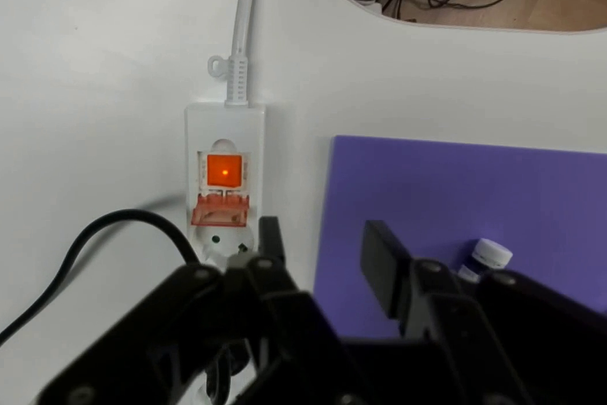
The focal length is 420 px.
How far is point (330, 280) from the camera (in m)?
0.327
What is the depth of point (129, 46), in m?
0.282
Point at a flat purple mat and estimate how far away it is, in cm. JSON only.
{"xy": [440, 185], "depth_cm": 30.2}
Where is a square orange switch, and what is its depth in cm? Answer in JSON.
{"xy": [224, 170], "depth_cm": 26.5}
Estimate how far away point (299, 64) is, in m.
0.281
